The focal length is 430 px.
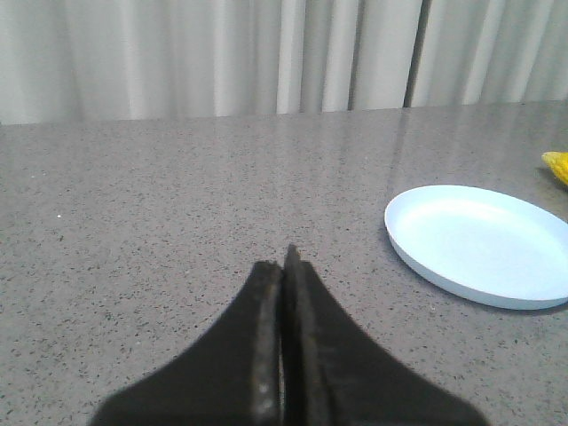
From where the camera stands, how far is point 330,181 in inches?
20.97

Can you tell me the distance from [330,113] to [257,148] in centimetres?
21.0

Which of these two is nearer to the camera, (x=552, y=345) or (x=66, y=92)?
(x=552, y=345)

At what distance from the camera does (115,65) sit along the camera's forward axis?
0.654 meters

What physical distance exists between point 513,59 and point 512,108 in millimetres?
103

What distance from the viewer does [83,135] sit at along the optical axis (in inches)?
24.74

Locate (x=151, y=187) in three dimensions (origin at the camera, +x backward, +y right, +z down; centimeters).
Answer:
(-50.0, -15.3, -0.6)

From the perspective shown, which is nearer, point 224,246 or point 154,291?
point 154,291

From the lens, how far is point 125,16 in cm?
61.8

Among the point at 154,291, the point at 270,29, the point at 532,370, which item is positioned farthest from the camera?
the point at 270,29

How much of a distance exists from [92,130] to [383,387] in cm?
66.2

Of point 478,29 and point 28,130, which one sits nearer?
point 28,130

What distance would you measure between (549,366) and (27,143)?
633mm

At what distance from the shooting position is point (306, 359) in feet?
0.253

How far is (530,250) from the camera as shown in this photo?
0.418 meters

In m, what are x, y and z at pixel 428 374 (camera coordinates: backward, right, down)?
(-0.291, 0.095, 0.120)

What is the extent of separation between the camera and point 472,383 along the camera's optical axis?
28.6 centimetres

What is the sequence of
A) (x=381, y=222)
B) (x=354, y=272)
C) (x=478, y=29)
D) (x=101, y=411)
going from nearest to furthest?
(x=101, y=411)
(x=354, y=272)
(x=381, y=222)
(x=478, y=29)

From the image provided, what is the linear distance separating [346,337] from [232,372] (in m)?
0.024

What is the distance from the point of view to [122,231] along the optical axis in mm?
421

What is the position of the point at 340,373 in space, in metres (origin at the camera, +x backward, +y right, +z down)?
(-0.068, 0.009, 0.028)

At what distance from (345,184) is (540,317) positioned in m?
0.250

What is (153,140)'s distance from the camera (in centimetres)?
62.4
